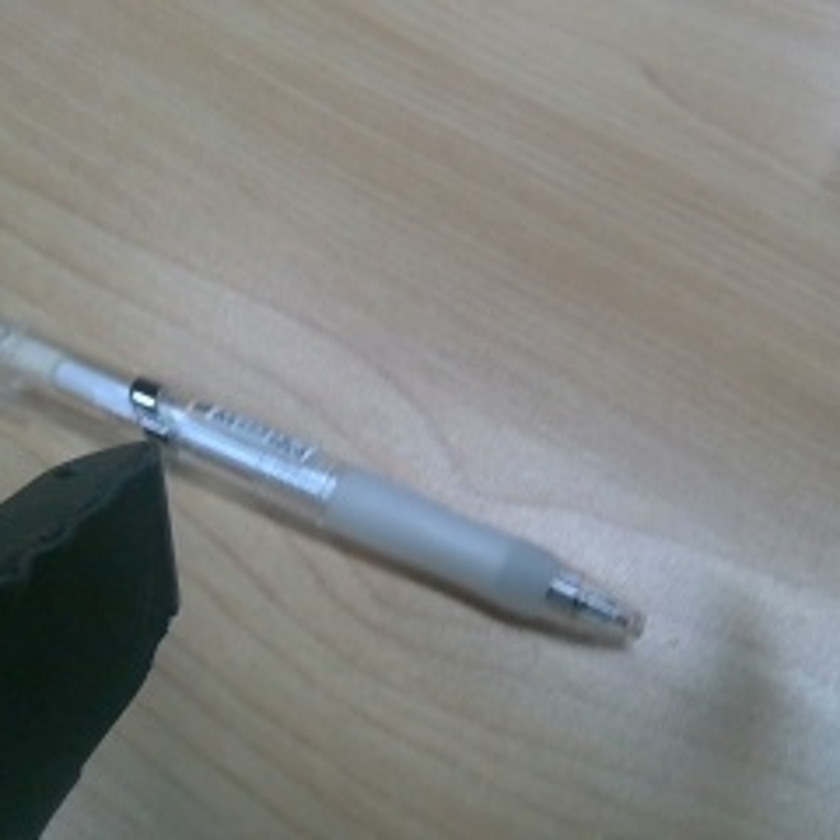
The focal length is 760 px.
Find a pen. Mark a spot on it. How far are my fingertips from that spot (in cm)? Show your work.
Where the fingertips would meet: pixel (538, 463), depth ≈ 11.2 cm
Pen: pixel (323, 491), depth ≈ 12.9 cm
Forward = object depth - fingertip depth = 12.9 - 11.2 = 1.7 cm
Right of the fingertips ≈ -3.5 cm
Down from the fingertips ≈ 0.6 cm
Straight-line distance = √(forward² + right² + down²) = √(1.7² + (-3.5)² + 0.6²) = 3.9 cm
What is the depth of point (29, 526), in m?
0.066
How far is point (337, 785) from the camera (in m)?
0.118
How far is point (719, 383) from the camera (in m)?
0.145
